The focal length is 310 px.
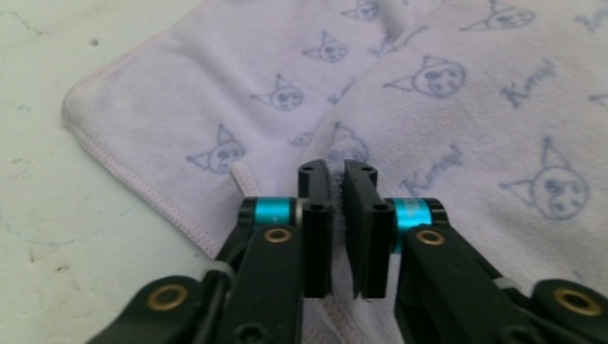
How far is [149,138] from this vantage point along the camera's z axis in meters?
0.168

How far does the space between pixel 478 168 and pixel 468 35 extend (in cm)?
8.3

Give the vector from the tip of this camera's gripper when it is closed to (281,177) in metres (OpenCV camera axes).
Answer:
(-0.021, -0.005, 0.047)

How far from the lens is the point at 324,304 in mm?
102

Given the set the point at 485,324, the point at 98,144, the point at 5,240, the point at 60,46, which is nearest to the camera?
the point at 485,324

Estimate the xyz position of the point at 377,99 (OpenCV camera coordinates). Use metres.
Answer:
(0.039, -0.038, 0.163)

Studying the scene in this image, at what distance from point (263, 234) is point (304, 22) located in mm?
190

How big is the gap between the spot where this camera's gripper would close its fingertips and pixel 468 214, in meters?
0.070

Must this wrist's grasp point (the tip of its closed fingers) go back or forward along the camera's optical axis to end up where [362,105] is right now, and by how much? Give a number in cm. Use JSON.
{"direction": "forward", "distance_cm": 4.9}

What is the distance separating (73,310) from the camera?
0.417ft

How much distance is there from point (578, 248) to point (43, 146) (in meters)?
0.256

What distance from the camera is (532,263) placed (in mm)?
129

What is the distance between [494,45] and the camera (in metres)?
0.171

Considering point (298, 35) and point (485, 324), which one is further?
point (298, 35)

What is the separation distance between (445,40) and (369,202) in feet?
0.467

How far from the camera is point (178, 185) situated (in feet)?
0.512

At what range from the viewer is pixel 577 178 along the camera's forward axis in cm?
14.3

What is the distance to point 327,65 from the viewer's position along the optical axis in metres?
0.202

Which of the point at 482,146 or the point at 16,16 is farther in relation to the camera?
the point at 16,16

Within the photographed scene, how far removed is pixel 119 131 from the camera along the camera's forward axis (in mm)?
169

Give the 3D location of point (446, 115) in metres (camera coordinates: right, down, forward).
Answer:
(0.071, -0.029, 0.156)

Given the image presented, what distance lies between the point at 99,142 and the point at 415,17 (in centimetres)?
21.8

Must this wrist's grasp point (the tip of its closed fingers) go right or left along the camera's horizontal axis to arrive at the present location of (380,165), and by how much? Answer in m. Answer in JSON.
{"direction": "right", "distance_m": 0.026}

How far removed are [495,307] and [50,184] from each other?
0.187 m

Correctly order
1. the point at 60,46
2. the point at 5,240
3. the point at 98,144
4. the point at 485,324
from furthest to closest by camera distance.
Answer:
the point at 60,46 → the point at 98,144 → the point at 5,240 → the point at 485,324

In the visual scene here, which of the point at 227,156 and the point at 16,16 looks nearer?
the point at 227,156

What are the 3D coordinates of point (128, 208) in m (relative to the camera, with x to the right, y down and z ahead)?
(-0.085, 0.017, 0.149)
